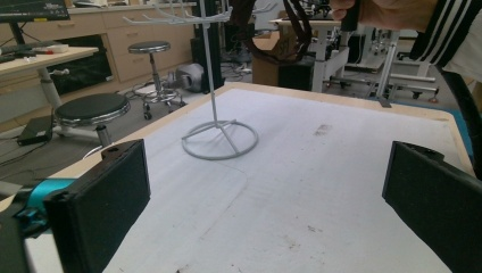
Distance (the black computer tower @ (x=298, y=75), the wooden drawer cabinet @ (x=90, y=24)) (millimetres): 2056
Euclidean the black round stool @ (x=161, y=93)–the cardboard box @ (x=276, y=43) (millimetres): 1153
